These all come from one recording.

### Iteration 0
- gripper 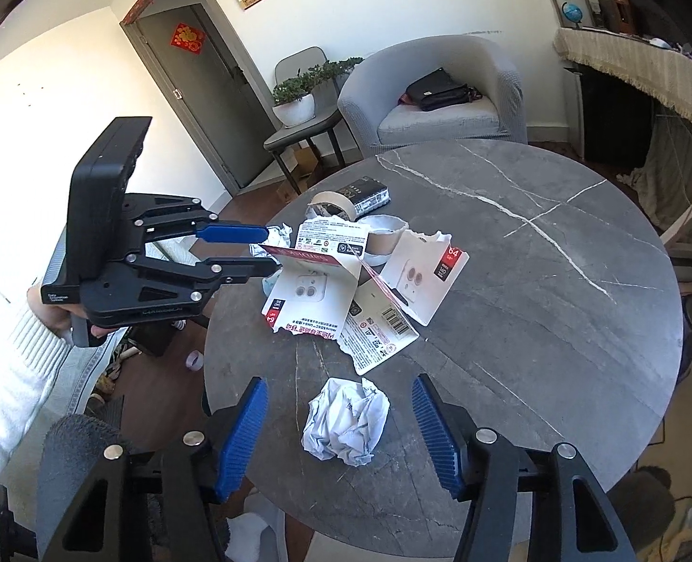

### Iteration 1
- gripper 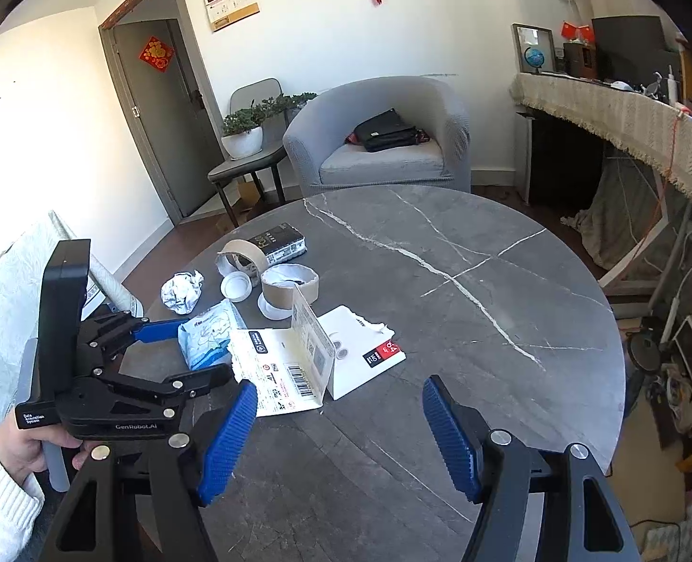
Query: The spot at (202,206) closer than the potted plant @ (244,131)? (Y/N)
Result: N
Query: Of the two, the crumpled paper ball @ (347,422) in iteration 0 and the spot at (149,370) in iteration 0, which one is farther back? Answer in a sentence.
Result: Of the crumpled paper ball @ (347,422) in iteration 0 and the spot at (149,370) in iteration 0, the one with the larger depth is the spot at (149,370) in iteration 0.
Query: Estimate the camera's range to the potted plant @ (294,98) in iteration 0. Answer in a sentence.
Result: The camera is separated from the potted plant @ (294,98) in iteration 0 by 1.191m.
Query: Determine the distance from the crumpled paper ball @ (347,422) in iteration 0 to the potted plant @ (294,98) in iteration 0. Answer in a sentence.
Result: The segment joining the crumpled paper ball @ (347,422) in iteration 0 and the potted plant @ (294,98) in iteration 0 has a length of 1.440m.
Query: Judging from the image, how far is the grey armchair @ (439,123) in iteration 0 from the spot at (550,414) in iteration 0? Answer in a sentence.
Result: The Euclidean distance from the grey armchair @ (439,123) in iteration 0 to the spot at (550,414) in iteration 0 measures 1.047m.
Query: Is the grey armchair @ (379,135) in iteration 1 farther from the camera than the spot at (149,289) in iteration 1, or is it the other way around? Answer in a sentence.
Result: Of the grey armchair @ (379,135) in iteration 1 and the spot at (149,289) in iteration 1, the more distant from the viewpoint is the spot at (149,289) in iteration 1.
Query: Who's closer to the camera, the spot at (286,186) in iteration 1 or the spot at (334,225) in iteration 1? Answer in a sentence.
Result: Looking at the spot at (286,186) in iteration 1 and the spot at (334,225) in iteration 1, the camera sits closer to the spot at (334,225) in iteration 1.
